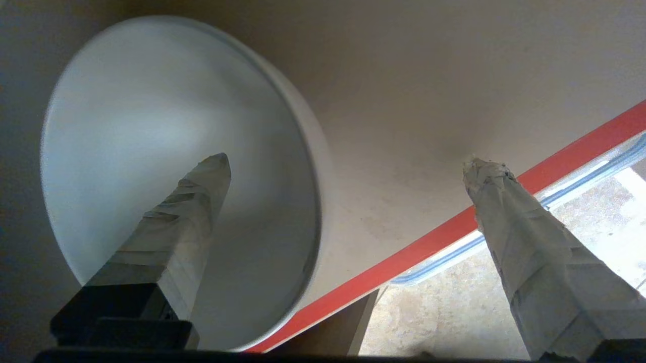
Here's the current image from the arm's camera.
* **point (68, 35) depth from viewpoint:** 0.200 meters.
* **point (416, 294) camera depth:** 0.675 meters.
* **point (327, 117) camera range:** 0.158 meters.
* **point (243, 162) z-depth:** 0.155 meters.
